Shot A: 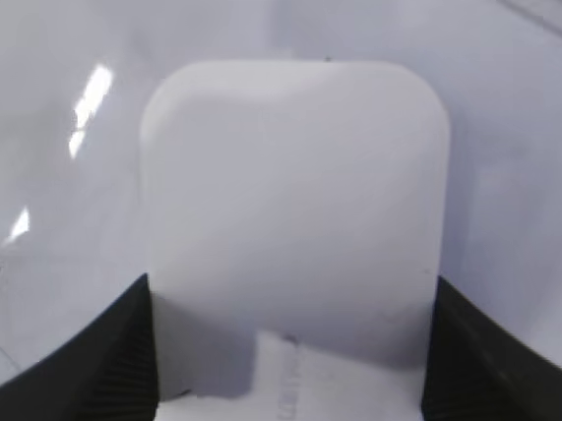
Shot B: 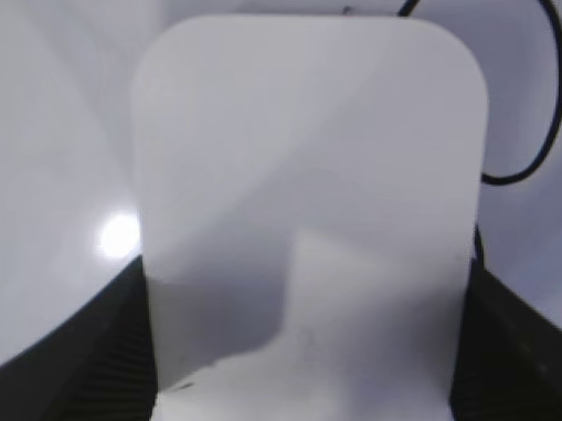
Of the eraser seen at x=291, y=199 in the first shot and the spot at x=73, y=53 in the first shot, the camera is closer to the eraser seen at x=291, y=199 in the first shot.
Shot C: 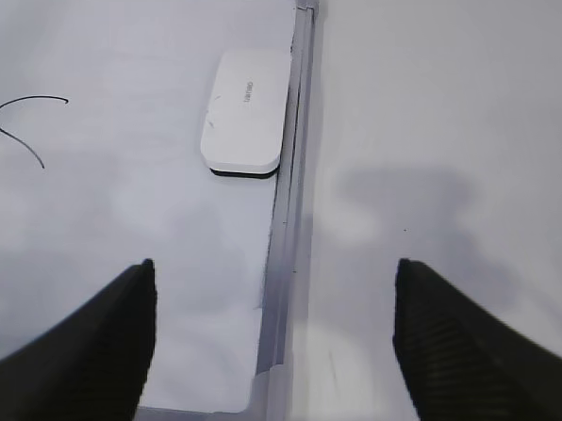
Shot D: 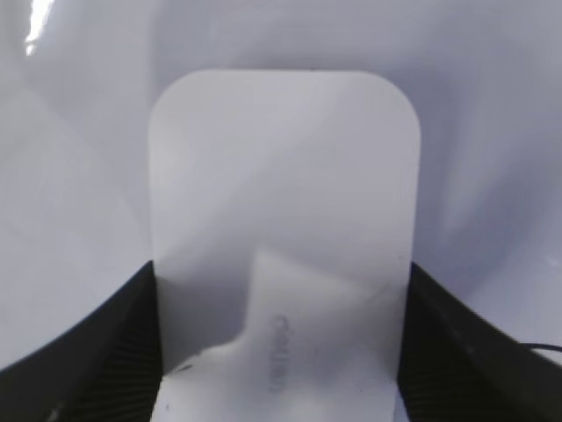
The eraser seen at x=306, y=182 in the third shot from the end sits 9.9 cm from the camera.
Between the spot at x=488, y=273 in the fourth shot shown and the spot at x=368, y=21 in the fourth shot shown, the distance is 8.4 cm.
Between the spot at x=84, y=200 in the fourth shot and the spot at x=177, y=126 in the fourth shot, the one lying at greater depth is the spot at x=84, y=200 in the fourth shot.
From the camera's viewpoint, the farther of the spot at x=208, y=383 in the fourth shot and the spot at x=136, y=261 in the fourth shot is the spot at x=136, y=261 in the fourth shot.
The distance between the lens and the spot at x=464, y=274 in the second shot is 10.2 cm.
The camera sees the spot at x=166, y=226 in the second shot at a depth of 10.4 cm.
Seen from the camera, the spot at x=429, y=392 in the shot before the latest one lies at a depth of 9.8 cm.
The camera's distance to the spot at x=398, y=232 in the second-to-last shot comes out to 35.5 cm.
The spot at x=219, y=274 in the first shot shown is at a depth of 10.3 cm.
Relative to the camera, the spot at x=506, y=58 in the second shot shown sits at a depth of 11.5 cm.
